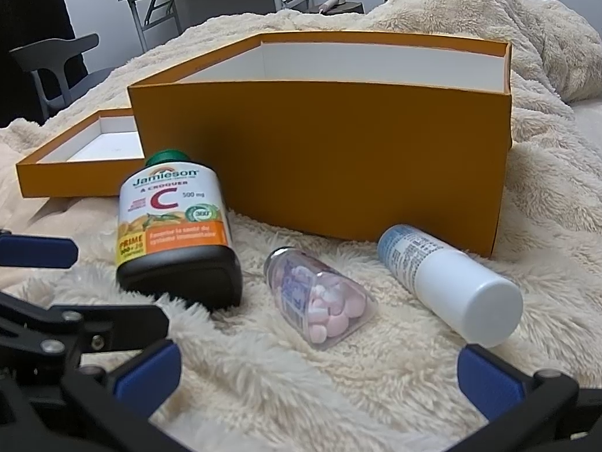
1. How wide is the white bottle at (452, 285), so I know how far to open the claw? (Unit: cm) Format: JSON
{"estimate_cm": 3.4}
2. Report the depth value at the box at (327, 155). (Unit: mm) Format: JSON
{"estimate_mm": 290}
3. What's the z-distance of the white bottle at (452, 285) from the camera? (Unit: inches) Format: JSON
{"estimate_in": 7.9}
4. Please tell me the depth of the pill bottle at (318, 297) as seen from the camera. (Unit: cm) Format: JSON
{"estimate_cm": 23.0}
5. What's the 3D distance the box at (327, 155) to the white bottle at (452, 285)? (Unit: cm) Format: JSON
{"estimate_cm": 13.4}
